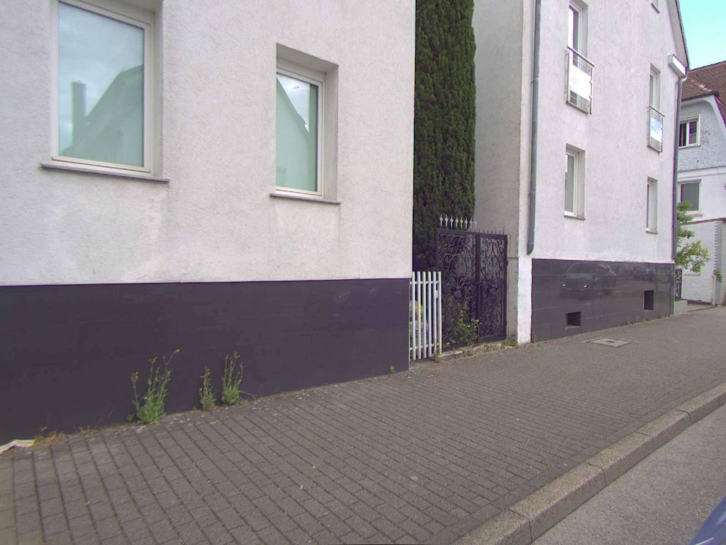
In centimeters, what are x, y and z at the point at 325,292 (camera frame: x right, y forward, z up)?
(-41, 497, -21)

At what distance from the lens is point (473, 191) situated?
7228 mm

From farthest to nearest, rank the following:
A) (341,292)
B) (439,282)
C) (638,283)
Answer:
(638,283)
(439,282)
(341,292)

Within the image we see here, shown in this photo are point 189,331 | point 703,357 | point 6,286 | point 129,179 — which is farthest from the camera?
point 703,357

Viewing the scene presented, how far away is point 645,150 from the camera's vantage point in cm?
1126

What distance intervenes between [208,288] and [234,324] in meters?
0.41

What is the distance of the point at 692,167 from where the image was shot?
20.3m

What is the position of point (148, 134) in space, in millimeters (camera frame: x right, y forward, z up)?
(-1904, 4096, 1186)

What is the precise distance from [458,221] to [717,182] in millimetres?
19484

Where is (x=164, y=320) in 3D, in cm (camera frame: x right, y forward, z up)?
(-168, 392, -39)

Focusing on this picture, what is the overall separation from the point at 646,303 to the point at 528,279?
676 centimetres

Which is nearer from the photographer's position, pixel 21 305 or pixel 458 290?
pixel 21 305

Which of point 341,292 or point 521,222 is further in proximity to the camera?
point 521,222

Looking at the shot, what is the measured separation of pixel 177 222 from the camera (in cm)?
401

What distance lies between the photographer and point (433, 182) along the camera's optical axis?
7.05 m

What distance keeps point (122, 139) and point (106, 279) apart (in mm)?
1202

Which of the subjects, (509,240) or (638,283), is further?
(638,283)

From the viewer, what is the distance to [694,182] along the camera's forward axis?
67.1ft

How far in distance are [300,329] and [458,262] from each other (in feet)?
10.4

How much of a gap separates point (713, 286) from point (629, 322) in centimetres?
1046

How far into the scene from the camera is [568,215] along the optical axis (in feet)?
28.5

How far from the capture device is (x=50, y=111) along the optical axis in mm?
3527

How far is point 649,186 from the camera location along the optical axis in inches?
457
